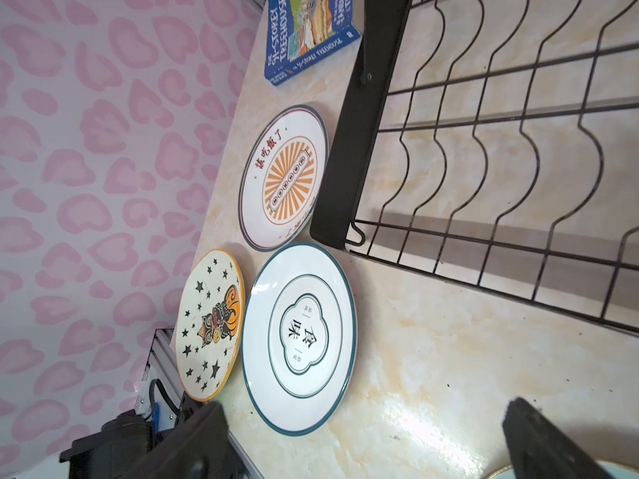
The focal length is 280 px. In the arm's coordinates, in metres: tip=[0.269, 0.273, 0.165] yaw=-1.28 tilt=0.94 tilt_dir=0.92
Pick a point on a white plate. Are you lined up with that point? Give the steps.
White plate: at (298, 349)
Where the gripper would land if it went straight down: (490, 369)
Offset right in the picture ≈ -0.224 m
Offset up in the picture ≈ 0.006 m
Picture right, in the arm's axes = (cos(yaw), sin(yaw)) = (cos(-1.28), sin(-1.28)) = (0.287, -0.958)
Picture up, in the arm's axes = (-sin(yaw), cos(yaw)) = (0.958, 0.287)
Move = offset right × picture right + offset up × picture up = -0.224 × (0.287, -0.958) + 0.006 × (0.958, 0.287) = (-0.059, 0.216) m
Goal = tip + move = (0.269, 0.273) + (-0.059, 0.216) = (0.210, 0.489) m
Distance to move = √((-0.059)² + 0.216²) = 0.224 m
Lined up (within 0.02 m)? 0.224 ≥ 0.02, so no
